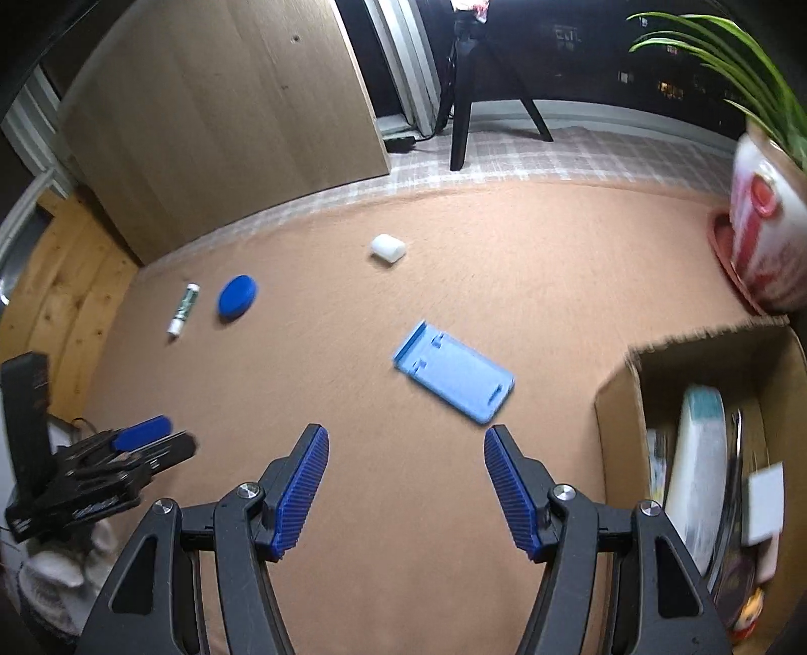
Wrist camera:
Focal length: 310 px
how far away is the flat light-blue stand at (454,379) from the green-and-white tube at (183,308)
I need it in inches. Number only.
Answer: 13.3
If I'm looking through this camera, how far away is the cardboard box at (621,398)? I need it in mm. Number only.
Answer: 122
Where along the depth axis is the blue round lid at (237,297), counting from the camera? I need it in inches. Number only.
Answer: 11.2
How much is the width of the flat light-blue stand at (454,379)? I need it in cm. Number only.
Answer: 3.9
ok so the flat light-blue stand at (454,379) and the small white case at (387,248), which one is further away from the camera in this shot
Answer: small white case
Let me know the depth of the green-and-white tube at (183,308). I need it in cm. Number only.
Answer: 31.4
